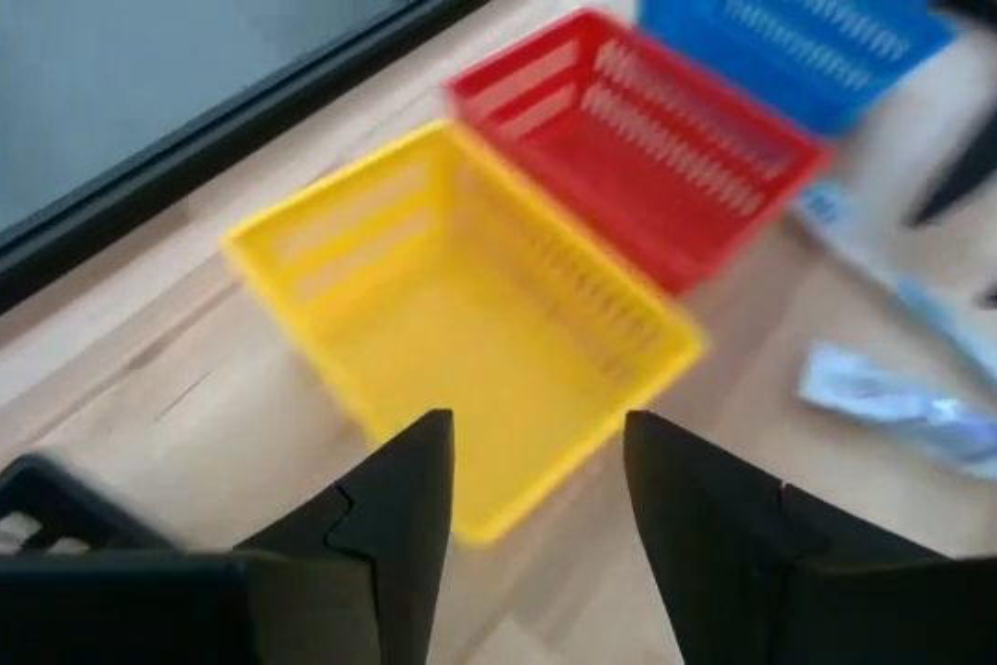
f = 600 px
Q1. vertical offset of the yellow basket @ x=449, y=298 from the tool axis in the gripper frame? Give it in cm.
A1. Move the gripper 2.4 cm down.

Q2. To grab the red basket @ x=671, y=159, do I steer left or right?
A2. My answer: right.

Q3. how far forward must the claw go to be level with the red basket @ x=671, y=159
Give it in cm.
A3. About 24.2 cm along the axis.

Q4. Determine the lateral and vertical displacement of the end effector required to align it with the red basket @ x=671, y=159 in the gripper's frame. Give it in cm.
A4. Shift 8.8 cm right and 3.6 cm up.

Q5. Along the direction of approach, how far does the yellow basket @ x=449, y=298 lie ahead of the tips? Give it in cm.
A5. The yellow basket @ x=449, y=298: 17.7 cm.

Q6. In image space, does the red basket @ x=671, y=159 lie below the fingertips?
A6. No.

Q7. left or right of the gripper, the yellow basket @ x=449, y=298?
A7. That's left.

